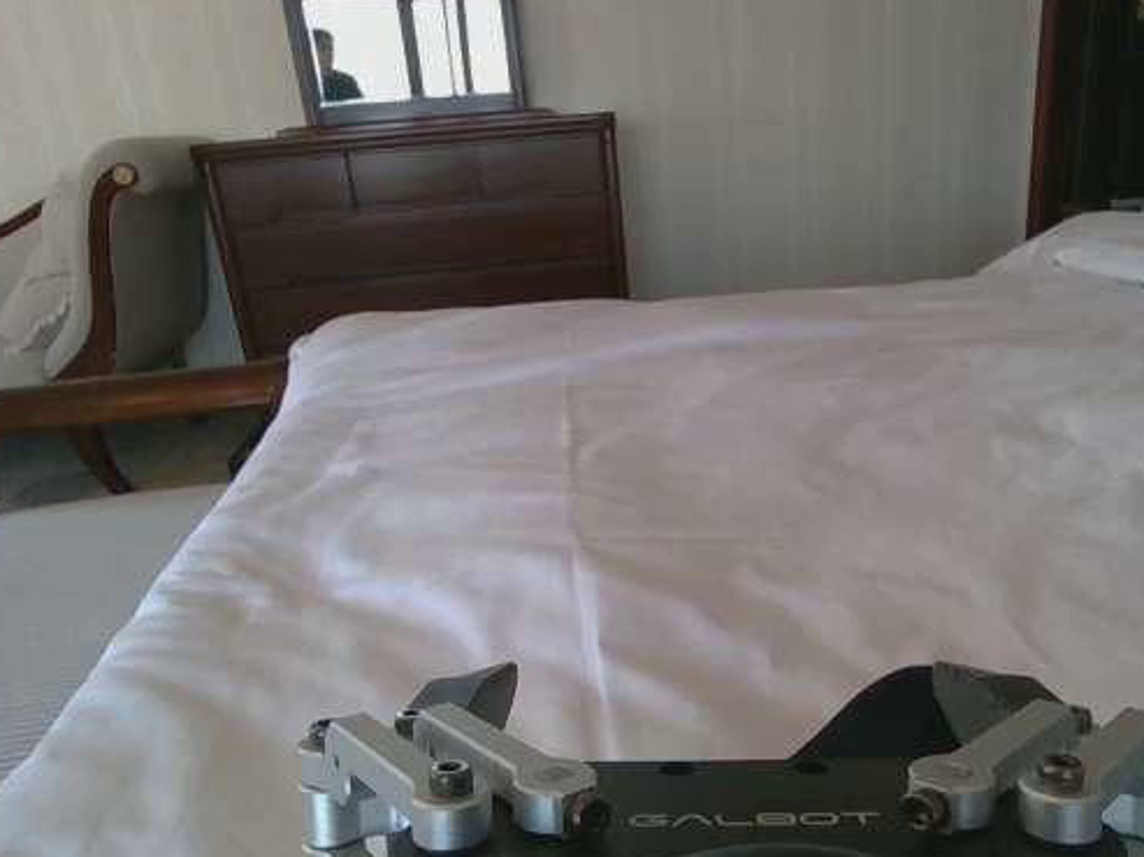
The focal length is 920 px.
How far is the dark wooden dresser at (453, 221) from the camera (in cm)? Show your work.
Real size ≈ 111.7 cm
Endpoints: (222, 252), (618, 199)
Size in the image = √((618 − 222)² + (252 − 199)²) = 400 px
Depth = focal length × real size / size in the image = 920 × 111.7 / 400 = 256.9 cm
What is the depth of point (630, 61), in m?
2.974
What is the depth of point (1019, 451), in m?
0.676
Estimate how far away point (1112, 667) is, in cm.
43.0
